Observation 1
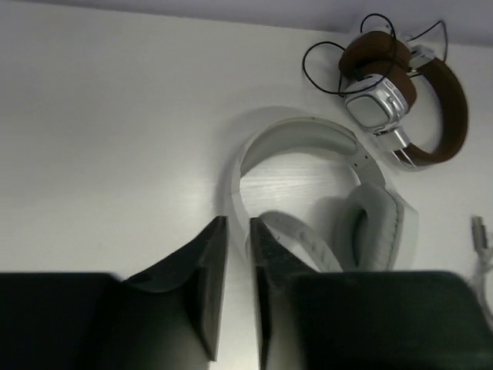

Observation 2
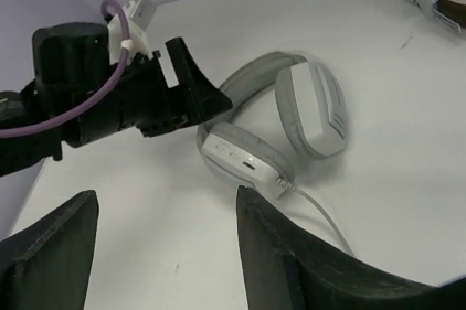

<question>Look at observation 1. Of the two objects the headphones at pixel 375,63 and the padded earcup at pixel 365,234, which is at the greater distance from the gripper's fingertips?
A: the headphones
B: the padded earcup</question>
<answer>A</answer>
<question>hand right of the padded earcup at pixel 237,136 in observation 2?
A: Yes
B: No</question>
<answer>B</answer>
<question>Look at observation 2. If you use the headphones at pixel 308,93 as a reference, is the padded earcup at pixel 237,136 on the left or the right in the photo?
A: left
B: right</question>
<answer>A</answer>
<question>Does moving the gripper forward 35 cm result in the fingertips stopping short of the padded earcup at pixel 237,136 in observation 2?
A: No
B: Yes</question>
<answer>A</answer>
